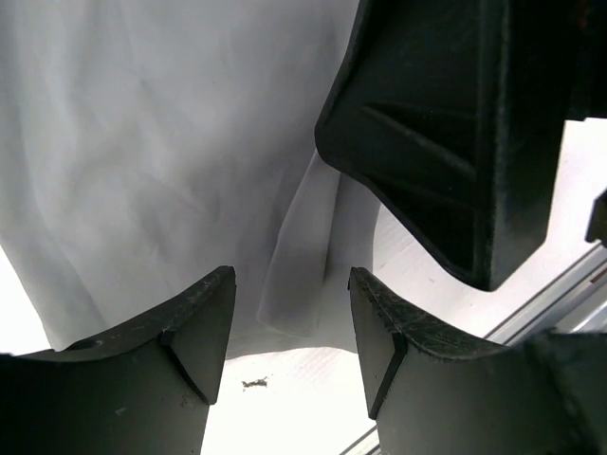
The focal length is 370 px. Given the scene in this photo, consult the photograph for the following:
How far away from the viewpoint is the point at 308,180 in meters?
0.154

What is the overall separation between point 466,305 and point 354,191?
0.087 meters

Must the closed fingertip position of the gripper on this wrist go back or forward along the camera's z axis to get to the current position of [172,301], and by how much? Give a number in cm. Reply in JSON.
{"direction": "back", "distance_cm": 4.6}

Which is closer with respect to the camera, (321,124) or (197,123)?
(321,124)

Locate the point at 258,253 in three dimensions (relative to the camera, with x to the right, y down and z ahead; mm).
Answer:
(-21, 9, 162)

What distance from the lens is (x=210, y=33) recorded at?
0.437 feet

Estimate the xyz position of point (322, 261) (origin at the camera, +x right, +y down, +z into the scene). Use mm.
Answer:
(7, 13, 165)

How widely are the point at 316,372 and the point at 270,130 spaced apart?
11.9 centimetres

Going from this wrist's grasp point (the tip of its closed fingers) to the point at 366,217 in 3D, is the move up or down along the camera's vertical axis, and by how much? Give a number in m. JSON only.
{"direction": "up", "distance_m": 0.023}

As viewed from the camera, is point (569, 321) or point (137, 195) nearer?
point (137, 195)

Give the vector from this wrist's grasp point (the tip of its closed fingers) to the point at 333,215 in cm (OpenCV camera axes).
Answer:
(1.8, -2.4, 1.3)

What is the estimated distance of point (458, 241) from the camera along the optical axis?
0.073 m

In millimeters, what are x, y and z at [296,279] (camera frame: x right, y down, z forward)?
(-4, 21, 165)

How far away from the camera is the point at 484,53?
4.9 centimetres

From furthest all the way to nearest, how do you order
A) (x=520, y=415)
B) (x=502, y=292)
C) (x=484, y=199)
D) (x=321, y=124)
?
(x=502, y=292), (x=321, y=124), (x=484, y=199), (x=520, y=415)

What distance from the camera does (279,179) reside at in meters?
0.154

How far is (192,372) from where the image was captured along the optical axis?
0.095 m

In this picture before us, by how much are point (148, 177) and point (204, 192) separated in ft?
0.072

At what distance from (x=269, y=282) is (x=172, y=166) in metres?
0.064

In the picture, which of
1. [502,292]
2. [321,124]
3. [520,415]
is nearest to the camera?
[520,415]

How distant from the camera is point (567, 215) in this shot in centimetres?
18.3

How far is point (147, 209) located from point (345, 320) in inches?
4.03

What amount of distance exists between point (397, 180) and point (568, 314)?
182 mm

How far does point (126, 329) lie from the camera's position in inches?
3.29

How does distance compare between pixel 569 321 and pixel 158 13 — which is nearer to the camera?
pixel 158 13

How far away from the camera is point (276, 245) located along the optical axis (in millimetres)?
162

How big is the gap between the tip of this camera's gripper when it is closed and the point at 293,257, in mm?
13
